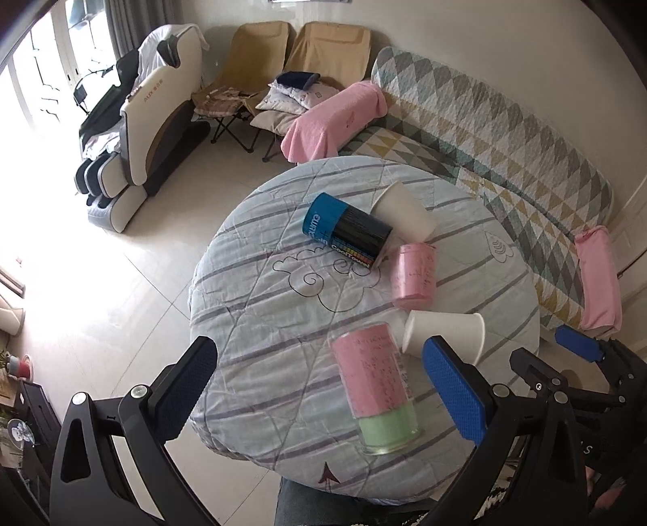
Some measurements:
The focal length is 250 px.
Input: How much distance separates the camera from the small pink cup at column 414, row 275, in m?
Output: 0.27 metres
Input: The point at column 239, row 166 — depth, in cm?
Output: 148 centimetres
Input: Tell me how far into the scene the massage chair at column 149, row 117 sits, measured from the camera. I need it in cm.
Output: 100 centimetres
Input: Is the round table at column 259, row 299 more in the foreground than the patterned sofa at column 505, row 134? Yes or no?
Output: yes
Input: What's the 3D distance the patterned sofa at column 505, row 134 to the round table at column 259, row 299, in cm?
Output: 131 centimetres
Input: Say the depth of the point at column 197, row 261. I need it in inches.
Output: 45 inches
